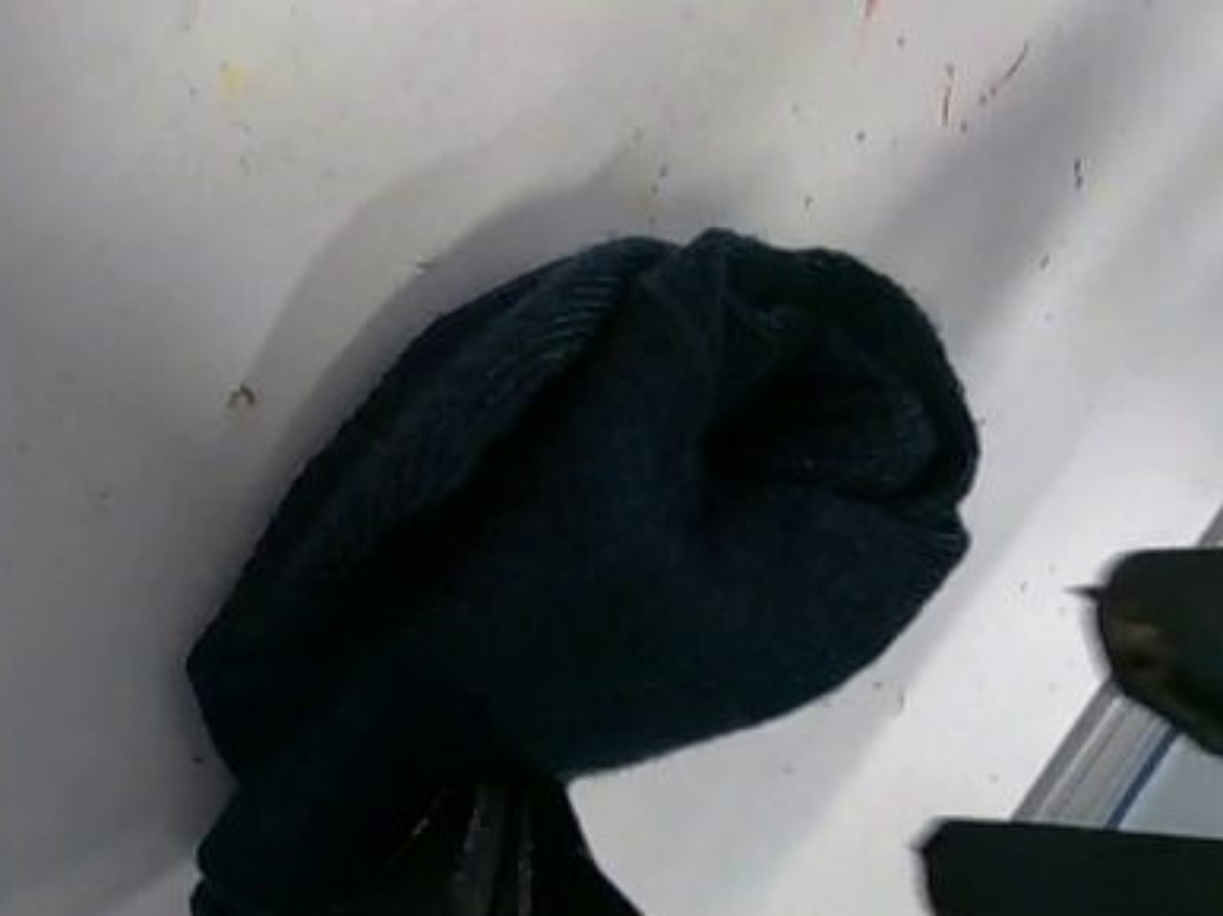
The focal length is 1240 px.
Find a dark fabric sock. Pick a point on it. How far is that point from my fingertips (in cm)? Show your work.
Where the fingertips would meet: pixel (514, 787), depth ≈ 14.9 cm
Dark fabric sock: pixel (643, 497), depth ≈ 12.4 cm
Ahead = object depth - fingertip depth = 12.4 - 14.9 = -2.5 cm
Right of the fingertips ≈ 1.4 cm
Down from the fingertips ≈ -3.2 cm
Straight-line distance = √(ahead² + right² + down²) = √((-2.5)² + 1.4² + (-3.2)²) = 4.3 cm
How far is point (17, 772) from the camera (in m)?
0.122
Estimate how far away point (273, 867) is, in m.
0.135
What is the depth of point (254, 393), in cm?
12.3
